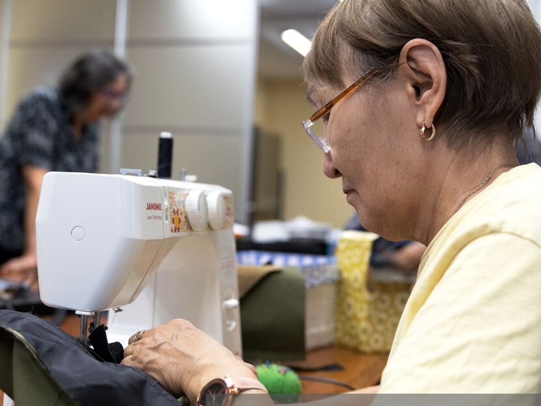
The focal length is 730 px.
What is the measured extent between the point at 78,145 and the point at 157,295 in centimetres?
221

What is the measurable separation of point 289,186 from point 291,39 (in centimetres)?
453

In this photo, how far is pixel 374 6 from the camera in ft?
2.90

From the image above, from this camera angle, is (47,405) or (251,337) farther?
(251,337)

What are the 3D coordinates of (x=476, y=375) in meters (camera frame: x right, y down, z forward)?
(0.18, 0.15, 0.65)

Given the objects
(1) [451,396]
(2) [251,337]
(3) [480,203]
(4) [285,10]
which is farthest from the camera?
(4) [285,10]

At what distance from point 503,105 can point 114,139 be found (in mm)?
4636

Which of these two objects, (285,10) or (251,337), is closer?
(251,337)

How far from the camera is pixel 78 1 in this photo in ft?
17.5

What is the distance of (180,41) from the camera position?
512cm

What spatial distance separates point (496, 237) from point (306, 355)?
0.98m

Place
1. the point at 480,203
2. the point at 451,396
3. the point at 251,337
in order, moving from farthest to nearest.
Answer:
the point at 251,337, the point at 480,203, the point at 451,396

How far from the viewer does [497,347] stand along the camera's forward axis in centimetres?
66

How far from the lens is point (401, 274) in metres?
1.78

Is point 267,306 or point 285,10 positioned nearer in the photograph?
point 267,306

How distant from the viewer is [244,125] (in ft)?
16.3

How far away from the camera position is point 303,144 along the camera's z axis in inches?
223

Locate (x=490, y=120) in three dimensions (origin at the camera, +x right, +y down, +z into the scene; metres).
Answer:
(0.26, -0.10, 0.90)

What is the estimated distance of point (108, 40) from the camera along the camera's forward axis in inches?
208

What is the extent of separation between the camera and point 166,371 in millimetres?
889

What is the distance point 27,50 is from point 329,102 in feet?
16.6

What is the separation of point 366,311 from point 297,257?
0.23 meters

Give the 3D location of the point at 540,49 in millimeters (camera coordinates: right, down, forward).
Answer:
(326, -186, 922)
